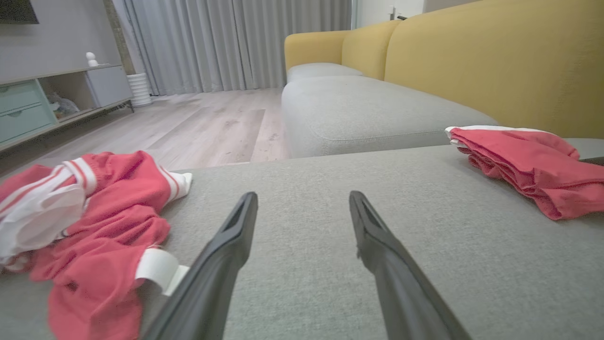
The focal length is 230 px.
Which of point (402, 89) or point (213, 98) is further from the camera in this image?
point (213, 98)

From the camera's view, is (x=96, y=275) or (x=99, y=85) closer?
(x=96, y=275)

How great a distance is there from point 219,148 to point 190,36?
2.64 meters

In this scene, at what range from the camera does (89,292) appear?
0.15 metres

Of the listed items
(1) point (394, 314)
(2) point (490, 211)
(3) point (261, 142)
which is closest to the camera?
(1) point (394, 314)

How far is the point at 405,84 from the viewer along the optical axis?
1.25 m

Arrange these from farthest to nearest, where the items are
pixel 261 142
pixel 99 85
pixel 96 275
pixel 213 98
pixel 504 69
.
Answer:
1. pixel 213 98
2. pixel 99 85
3. pixel 261 142
4. pixel 504 69
5. pixel 96 275

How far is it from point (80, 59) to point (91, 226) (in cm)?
310.4

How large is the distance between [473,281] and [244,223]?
0.18 m

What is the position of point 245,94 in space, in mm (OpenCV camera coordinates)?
(-766, -1179, 3089)

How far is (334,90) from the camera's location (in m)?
0.92

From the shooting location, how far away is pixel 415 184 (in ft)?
0.90

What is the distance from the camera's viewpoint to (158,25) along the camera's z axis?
2.99m

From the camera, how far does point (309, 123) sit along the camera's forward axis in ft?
2.28

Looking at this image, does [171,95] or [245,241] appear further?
[171,95]

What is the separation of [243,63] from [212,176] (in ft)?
11.41

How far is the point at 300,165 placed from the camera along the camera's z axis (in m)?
0.36

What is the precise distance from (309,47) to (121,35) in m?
2.11

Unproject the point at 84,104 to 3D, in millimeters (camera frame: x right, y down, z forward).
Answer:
(-1947, -690, 1961)

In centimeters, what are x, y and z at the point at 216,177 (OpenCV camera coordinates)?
(-12.7, -0.6, 34.0)

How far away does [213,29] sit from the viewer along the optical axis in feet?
10.05

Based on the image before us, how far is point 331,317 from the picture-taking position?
0.492 ft

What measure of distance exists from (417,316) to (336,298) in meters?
0.12
